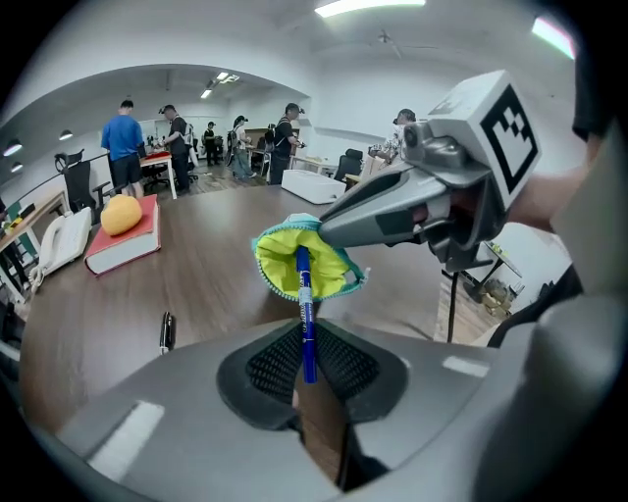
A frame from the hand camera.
Measured from the camera, the spot at pixel (x=300, y=159) is 291.9 cm away.
Measured from the camera, the blue pen at (x=305, y=311) is 12.4 cm away.
Measured from the camera, the spot at pixel (x=267, y=291) is 22.5 cm away.
Measured from the camera, the spot at pixel (x=390, y=175) is 12.3 cm away.
